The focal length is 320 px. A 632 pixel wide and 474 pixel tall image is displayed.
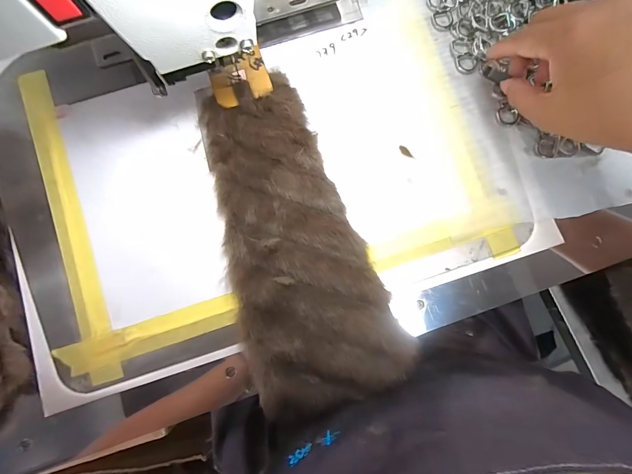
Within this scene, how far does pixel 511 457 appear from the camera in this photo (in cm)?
14.7

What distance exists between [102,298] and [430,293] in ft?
0.87

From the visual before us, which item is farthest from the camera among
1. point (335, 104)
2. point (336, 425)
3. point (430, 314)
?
point (335, 104)

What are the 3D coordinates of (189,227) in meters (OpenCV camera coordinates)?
(-0.106, -0.008, 0.267)

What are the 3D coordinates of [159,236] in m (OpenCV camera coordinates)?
(-0.130, -0.001, 0.266)

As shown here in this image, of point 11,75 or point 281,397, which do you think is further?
point 11,75

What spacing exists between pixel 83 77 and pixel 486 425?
400 millimetres

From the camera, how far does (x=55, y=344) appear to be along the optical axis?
25.2 cm

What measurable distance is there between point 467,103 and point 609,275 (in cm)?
35.6

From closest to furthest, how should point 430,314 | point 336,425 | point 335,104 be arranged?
1. point 336,425
2. point 430,314
3. point 335,104

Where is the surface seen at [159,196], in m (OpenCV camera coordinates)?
(-0.132, -0.034, 0.269)

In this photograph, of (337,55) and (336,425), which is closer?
(336,425)

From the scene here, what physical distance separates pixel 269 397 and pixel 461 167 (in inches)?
9.47

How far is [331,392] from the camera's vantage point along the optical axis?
0.782 ft

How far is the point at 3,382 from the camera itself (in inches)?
8.93

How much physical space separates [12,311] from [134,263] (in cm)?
9.6

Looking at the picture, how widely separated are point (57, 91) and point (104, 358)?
0.23 metres

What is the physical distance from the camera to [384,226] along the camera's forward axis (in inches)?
10.55

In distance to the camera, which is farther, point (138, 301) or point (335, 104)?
point (335, 104)

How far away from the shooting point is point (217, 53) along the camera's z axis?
0.20m

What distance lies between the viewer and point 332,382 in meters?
0.24

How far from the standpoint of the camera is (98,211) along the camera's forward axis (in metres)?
0.26

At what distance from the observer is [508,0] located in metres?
0.29
